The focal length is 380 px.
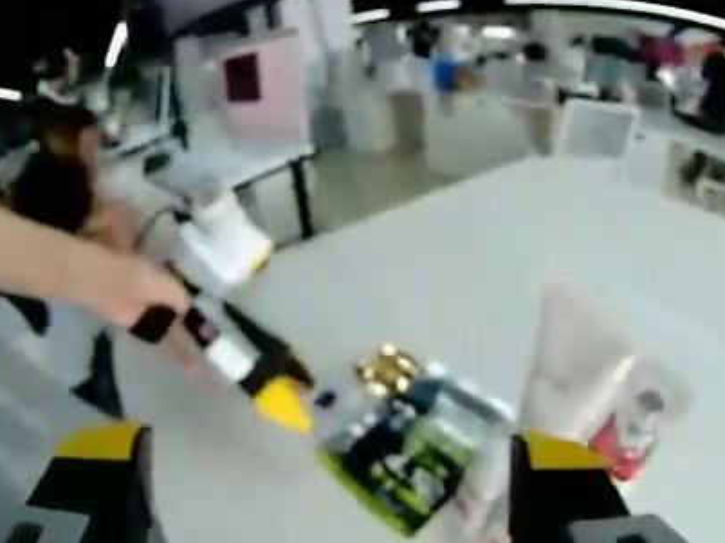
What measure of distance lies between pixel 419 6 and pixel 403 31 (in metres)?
0.622

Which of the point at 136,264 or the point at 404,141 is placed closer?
the point at 136,264

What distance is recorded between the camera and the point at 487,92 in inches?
94.70

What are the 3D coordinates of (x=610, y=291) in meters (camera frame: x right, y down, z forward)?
(0.359, 0.031, 0.468)

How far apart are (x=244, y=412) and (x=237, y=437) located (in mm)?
31

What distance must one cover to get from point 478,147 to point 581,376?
2676 mm

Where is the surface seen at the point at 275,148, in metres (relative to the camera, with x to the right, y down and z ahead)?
(-0.169, -0.242, 0.711)

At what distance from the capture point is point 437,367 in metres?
0.386

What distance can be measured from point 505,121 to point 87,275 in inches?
102.57

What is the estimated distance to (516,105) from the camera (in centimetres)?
222.3

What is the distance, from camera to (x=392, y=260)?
58.7 centimetres

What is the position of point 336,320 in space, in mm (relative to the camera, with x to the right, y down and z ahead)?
(-32, 61, 474)

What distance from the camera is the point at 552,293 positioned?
182mm

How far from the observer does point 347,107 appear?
3620 mm

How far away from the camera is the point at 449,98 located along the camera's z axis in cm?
253.1

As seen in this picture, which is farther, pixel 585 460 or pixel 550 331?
pixel 550 331

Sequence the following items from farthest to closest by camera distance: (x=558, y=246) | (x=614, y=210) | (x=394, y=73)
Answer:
(x=394, y=73)
(x=614, y=210)
(x=558, y=246)

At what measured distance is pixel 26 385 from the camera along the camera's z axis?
0.232 metres

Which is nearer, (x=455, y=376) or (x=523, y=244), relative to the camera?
(x=455, y=376)

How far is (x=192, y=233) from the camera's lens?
0.278 meters

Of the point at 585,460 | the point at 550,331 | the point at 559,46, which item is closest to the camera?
the point at 585,460

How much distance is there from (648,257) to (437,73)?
256.9 centimetres

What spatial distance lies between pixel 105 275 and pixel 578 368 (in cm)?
33.4
